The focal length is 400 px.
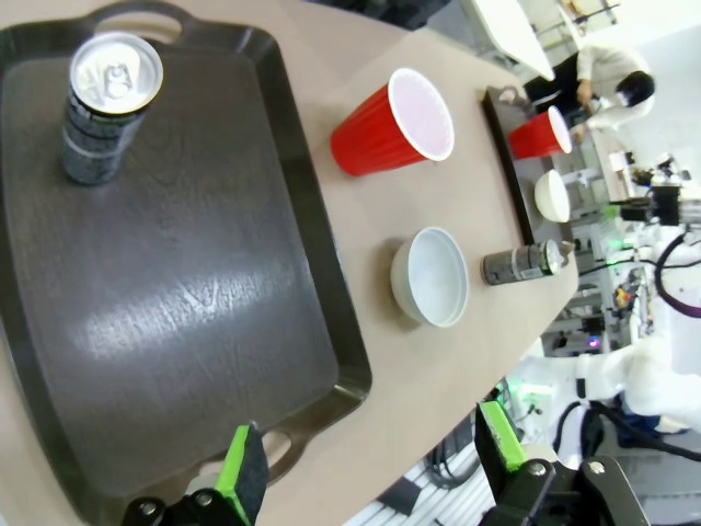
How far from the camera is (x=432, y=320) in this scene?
44.4cm

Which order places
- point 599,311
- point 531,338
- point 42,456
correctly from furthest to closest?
point 599,311 > point 531,338 > point 42,456

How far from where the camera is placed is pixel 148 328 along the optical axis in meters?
0.27

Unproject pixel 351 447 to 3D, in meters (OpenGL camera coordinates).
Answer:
(0.009, -0.187, -0.395)

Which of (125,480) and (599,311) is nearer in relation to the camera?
(125,480)

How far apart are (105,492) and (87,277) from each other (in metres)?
0.16

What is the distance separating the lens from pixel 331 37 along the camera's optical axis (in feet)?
1.56

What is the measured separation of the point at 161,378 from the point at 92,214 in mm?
134

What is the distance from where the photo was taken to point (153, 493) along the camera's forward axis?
249 millimetres

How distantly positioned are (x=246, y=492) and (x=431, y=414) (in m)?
0.41

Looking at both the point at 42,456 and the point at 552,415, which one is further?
the point at 552,415

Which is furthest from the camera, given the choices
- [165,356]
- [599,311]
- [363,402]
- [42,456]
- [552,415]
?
[599,311]

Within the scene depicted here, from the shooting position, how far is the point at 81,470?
216mm

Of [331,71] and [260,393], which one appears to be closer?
[260,393]

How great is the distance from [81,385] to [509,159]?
0.76 meters

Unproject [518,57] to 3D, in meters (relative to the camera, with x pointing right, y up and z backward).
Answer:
(0.638, 0.773, -1.194)

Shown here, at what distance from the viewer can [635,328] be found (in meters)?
2.32

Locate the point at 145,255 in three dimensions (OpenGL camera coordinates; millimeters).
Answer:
(-151, 12, -279)

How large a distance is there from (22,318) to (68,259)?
0.06 metres

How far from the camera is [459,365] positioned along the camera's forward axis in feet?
1.73

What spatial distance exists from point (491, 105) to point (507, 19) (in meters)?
0.92

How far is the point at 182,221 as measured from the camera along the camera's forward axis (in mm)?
305

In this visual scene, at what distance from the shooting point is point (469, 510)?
84.6 cm
